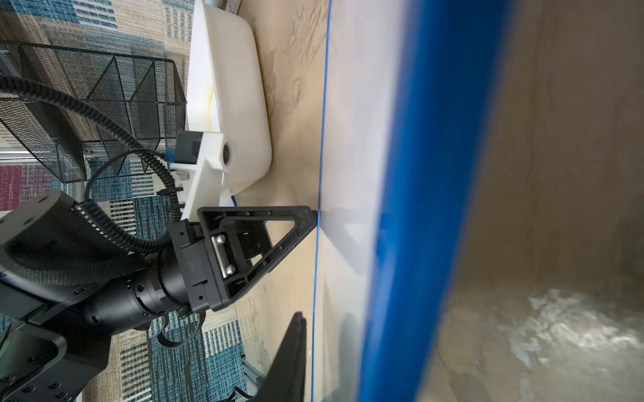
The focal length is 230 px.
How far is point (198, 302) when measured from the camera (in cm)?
17.8

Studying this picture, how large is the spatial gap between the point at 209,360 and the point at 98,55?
838 millimetres

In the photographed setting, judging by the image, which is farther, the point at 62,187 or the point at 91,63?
the point at 62,187

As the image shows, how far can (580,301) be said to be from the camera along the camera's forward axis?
0.094 m

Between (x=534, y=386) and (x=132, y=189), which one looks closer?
(x=534, y=386)

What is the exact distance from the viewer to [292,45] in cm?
25.3

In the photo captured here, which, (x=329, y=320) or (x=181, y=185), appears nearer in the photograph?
(x=181, y=185)

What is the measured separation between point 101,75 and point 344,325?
756 mm

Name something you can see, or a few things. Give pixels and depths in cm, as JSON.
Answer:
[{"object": "white storage box", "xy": [236, 87], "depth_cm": 29.2}]

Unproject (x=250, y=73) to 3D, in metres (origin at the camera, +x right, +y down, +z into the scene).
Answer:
(-0.093, -0.159, 0.308)

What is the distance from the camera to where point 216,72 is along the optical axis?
0.274 metres

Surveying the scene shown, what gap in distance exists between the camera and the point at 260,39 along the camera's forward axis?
324 mm

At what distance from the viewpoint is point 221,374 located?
730mm

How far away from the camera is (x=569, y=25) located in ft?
0.284

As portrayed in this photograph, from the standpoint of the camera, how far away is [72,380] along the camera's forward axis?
0.194 m

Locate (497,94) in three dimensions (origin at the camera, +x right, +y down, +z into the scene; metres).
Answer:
(0.085, -0.046, 0.107)

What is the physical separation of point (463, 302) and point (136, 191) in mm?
989

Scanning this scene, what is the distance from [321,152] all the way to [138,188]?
858 millimetres
